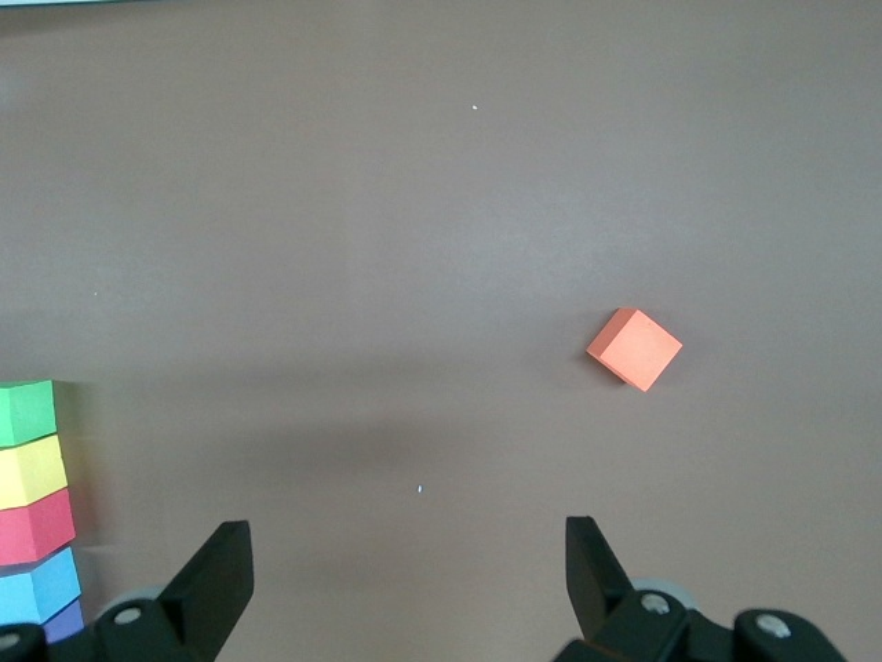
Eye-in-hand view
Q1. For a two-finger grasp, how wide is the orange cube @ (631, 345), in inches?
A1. 2.8 in

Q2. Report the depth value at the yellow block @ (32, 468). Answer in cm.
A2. 57.4 cm

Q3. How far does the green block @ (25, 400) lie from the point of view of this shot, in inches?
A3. 22.6 in

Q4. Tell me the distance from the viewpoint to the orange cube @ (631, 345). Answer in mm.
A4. 531 mm

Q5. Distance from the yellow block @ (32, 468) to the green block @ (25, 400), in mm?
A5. 74 mm

